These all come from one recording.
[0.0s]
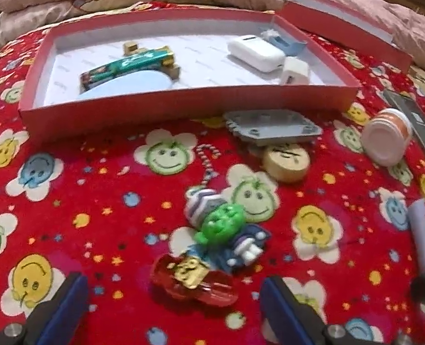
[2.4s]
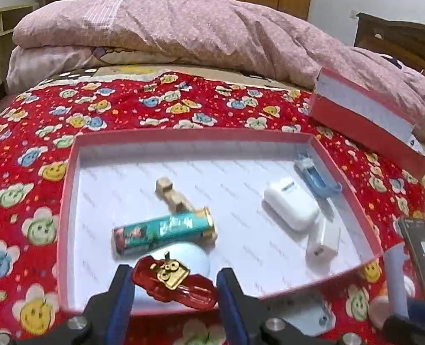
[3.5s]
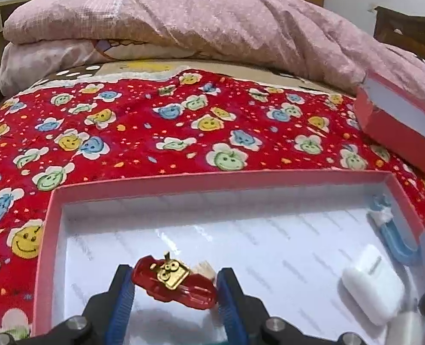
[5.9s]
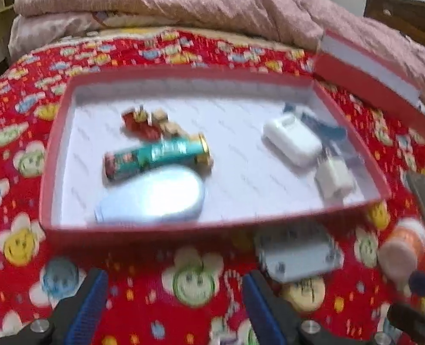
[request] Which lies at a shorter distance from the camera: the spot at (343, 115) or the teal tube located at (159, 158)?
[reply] The teal tube located at (159, 158)
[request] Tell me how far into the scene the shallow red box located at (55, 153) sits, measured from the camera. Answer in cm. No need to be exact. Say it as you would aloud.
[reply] Seventeen centimetres
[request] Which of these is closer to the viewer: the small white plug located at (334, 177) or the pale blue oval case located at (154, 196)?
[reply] The pale blue oval case
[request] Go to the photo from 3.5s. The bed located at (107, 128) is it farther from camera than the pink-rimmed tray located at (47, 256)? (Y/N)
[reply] Y
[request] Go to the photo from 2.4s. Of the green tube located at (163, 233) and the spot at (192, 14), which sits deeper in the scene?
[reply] The spot at (192, 14)
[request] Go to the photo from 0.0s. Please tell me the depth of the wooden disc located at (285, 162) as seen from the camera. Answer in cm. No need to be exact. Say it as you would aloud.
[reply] Sixteen centimetres
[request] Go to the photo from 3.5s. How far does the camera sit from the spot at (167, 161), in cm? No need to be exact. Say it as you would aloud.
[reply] Twenty-three centimetres
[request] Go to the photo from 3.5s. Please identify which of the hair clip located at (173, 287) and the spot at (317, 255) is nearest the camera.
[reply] The hair clip located at (173, 287)
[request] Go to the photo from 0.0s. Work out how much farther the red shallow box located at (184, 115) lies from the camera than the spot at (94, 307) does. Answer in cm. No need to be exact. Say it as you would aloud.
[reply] Eight centimetres
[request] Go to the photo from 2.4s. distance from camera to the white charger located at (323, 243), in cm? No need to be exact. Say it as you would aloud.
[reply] Twenty-one centimetres
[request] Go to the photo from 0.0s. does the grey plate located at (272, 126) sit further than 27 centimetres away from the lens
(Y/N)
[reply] N
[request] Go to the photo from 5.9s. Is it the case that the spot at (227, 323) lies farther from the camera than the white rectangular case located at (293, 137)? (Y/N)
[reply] N
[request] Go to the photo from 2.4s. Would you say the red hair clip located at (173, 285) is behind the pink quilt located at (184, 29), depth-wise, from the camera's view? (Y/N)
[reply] N
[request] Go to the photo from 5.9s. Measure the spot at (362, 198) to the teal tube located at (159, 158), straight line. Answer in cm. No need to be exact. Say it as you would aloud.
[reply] Twenty centimetres
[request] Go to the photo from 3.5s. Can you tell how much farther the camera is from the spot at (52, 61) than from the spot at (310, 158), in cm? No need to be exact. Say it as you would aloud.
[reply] Twenty-two centimetres
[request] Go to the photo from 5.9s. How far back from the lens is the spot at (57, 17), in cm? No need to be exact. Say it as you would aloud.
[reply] Fifty-five centimetres
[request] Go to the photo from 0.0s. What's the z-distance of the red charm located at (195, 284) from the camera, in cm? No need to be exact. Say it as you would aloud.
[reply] Ten centimetres
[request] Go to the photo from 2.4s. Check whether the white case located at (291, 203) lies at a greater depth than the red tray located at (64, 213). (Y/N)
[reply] Y
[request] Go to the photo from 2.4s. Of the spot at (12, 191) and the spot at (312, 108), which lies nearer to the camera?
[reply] The spot at (12, 191)
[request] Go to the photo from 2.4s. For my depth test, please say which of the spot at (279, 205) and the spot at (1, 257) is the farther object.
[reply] The spot at (279, 205)
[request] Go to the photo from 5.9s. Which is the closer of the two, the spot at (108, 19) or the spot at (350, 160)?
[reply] The spot at (350, 160)
